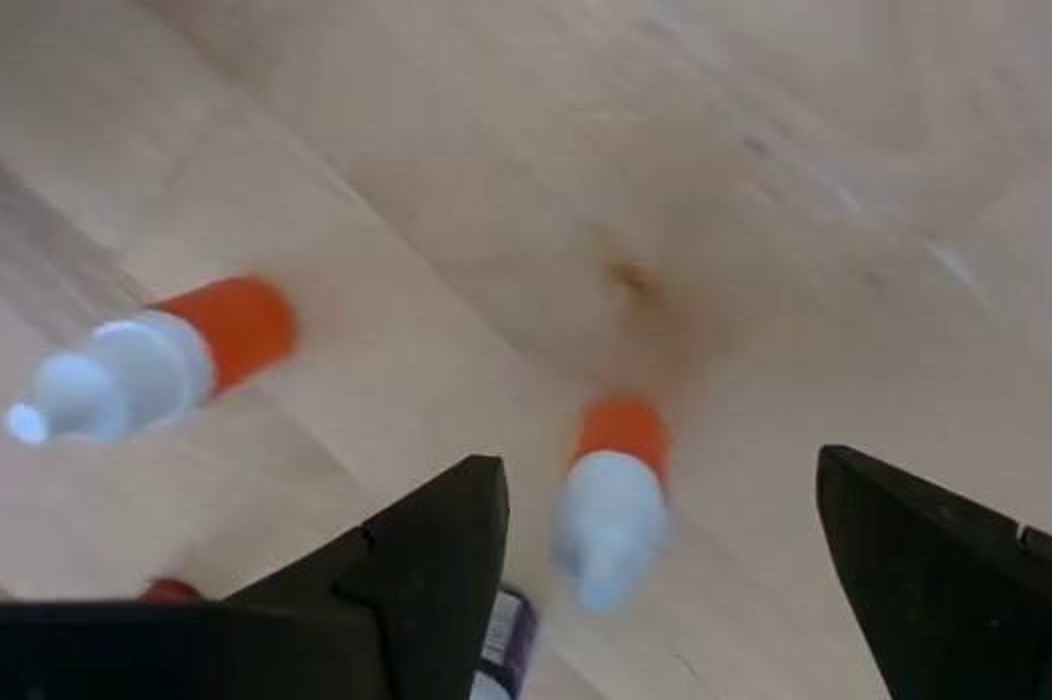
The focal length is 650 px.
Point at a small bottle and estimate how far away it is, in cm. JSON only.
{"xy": [167, 357], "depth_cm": 9.9}
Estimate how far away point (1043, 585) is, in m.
0.06
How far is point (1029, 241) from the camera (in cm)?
11.1
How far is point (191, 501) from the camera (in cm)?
14.3
